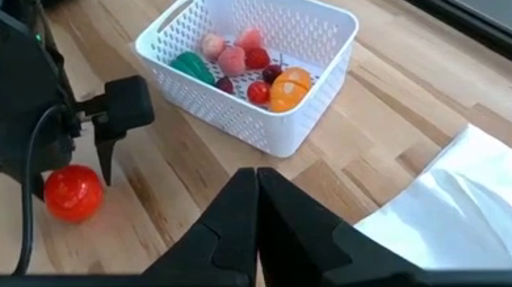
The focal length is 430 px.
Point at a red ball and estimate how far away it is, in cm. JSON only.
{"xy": [72, 184], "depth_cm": 39.4}
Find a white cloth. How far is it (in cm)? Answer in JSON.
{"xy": [490, 214], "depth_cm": 32.6}
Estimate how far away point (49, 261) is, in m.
0.400
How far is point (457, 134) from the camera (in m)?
0.414
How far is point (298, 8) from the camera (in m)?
0.453
